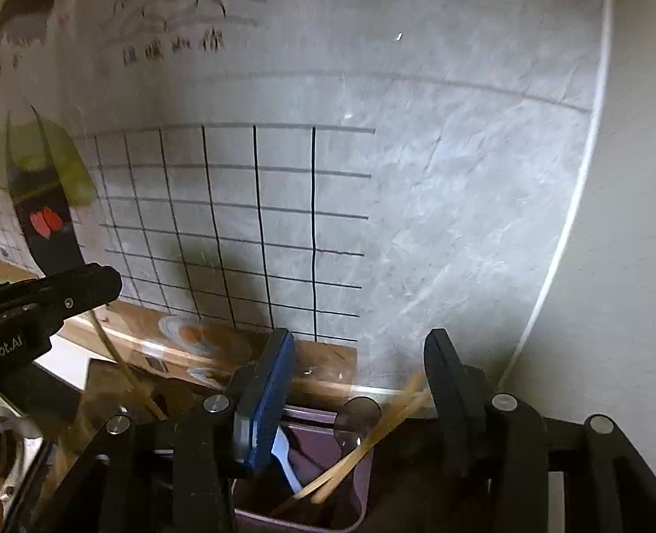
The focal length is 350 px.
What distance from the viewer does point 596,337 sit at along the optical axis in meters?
0.157

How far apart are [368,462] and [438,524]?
101 mm

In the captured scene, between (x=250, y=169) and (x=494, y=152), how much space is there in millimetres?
165

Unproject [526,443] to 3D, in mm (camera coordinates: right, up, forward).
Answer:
(43, -40, 60)

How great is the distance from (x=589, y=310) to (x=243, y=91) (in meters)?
0.265

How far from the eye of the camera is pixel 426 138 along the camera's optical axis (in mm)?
195

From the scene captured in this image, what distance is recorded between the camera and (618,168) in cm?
14.0

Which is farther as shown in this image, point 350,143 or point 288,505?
point 288,505

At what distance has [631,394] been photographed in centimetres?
11.2

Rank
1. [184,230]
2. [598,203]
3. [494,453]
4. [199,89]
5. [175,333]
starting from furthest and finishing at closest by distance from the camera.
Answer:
[175,333]
[184,230]
[199,89]
[598,203]
[494,453]

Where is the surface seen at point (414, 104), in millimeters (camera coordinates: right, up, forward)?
(50, 97, 185)

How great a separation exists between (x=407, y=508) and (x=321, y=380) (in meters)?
0.160

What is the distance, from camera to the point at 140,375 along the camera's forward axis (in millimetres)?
380

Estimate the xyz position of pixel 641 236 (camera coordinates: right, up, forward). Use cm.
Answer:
(15.9, 1.3, 12.1)

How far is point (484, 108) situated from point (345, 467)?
0.850ft

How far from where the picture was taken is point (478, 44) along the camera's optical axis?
0.155m

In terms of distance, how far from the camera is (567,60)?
14.2cm

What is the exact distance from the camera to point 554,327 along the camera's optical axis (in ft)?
0.708

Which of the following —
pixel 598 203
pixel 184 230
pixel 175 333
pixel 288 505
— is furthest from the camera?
pixel 175 333

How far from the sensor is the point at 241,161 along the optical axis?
0.229m

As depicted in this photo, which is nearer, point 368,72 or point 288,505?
point 368,72

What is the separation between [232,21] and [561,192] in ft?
0.812

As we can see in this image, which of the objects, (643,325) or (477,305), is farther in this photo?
(477,305)
